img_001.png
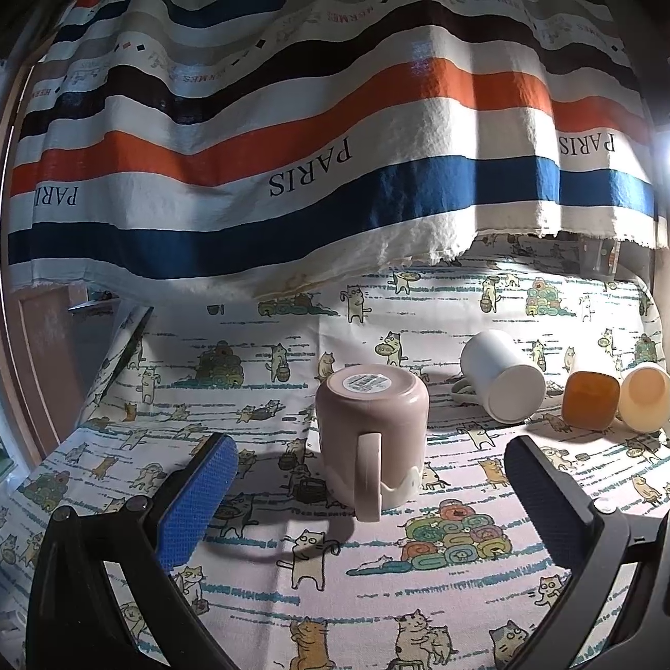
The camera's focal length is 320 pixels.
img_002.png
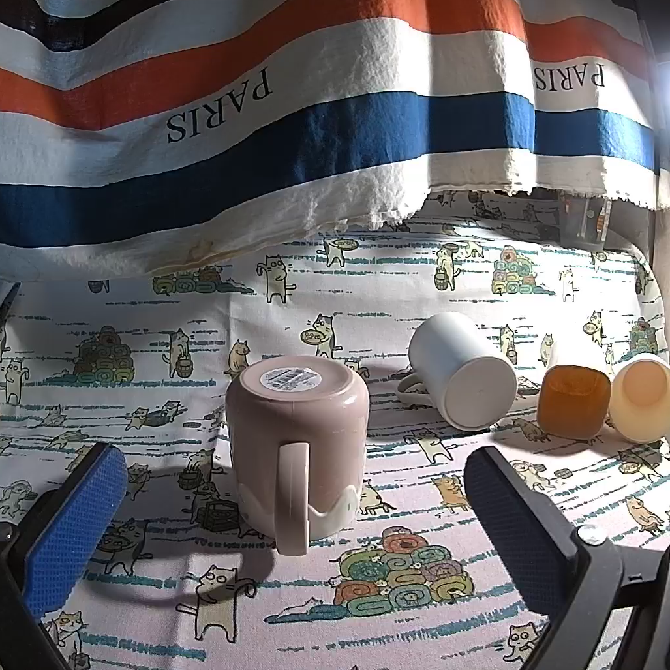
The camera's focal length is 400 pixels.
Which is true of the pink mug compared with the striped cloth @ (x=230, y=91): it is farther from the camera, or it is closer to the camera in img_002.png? closer
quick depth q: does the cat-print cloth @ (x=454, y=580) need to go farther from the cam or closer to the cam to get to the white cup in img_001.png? farther
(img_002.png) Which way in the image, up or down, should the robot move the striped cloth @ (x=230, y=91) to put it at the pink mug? down
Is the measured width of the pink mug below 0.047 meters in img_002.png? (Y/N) N
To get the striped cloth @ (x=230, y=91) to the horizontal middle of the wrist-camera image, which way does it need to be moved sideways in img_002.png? right
